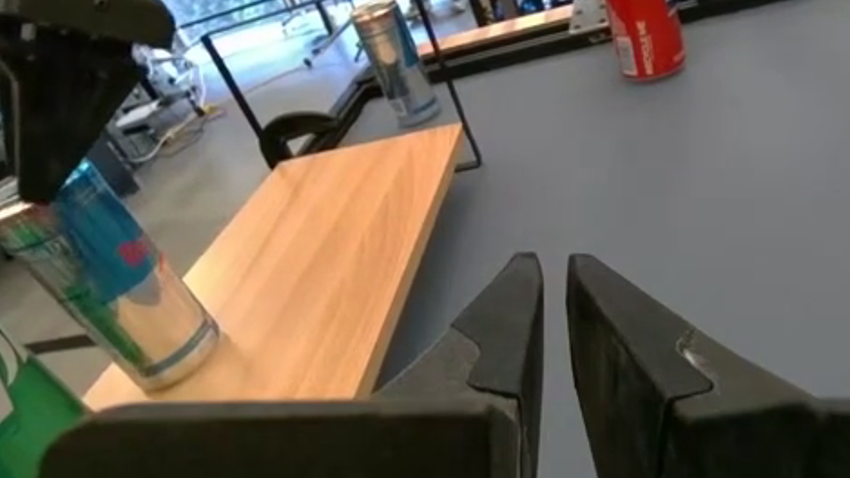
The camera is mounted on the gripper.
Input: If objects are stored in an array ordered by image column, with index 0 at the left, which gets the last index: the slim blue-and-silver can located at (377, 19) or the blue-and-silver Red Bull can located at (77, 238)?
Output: the slim blue-and-silver can
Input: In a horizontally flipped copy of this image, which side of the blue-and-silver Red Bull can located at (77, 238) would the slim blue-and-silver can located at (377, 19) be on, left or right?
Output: left
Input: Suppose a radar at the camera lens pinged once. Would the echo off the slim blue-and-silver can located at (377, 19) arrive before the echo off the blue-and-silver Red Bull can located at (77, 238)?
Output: no
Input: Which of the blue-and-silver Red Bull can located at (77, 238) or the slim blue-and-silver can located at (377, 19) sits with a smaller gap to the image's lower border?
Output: the blue-and-silver Red Bull can
